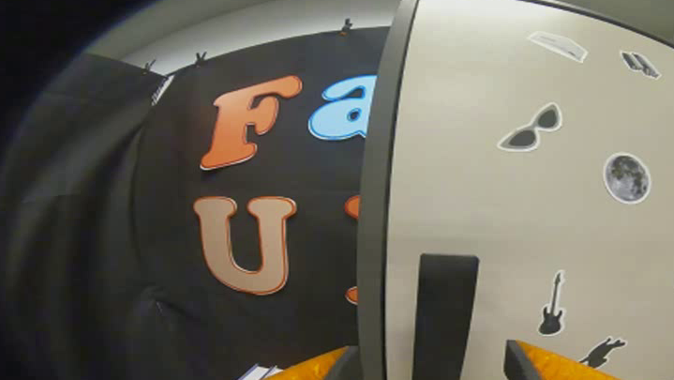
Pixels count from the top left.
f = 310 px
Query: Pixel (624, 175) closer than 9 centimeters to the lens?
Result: No
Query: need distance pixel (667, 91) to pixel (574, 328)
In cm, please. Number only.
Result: 25.7
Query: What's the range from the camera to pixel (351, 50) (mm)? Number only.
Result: 789
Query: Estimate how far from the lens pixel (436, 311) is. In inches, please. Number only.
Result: 5.8
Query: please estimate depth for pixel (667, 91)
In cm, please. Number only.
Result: 13.5
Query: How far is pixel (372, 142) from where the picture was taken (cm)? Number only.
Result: 18.9
